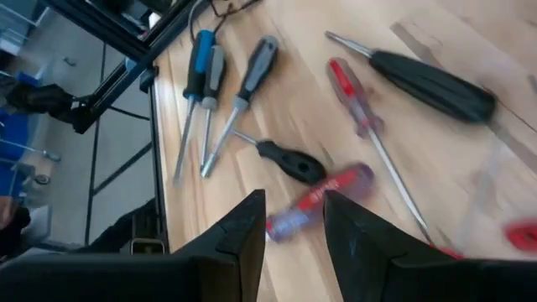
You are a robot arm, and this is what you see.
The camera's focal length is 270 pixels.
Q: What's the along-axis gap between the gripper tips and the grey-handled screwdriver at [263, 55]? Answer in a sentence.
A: Looking down the gripper's axis, the fingertips are behind the grey-handled screwdriver at [263, 55] by 265 millimeters.
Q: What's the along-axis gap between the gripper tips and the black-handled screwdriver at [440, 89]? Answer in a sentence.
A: Looking down the gripper's axis, the fingertips are behind the black-handled screwdriver at [440, 89] by 117 millimeters.
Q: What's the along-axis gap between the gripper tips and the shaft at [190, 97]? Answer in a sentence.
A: Looking down the gripper's axis, the fingertips are behind the shaft at [190, 97] by 310 millimeters.
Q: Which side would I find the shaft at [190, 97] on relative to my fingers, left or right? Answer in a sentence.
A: Horizontally, the shaft at [190, 97] is offset from the gripper to the left.
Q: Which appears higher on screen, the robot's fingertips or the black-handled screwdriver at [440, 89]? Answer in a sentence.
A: The black-handled screwdriver at [440, 89] is higher in the image.
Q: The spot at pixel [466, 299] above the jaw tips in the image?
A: No.
